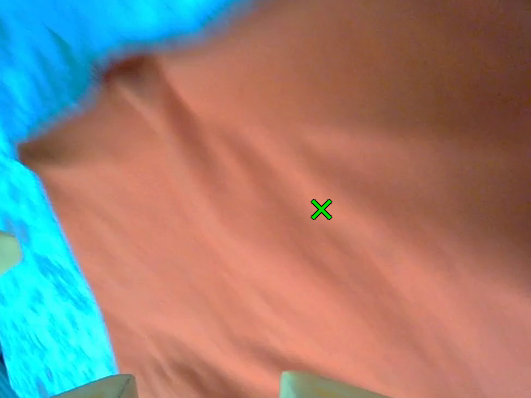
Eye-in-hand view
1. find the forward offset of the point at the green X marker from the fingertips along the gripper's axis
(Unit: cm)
5.9 centimeters
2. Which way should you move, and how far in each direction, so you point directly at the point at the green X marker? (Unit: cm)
Right 3.7 centimeters; up 1.9 centimeters
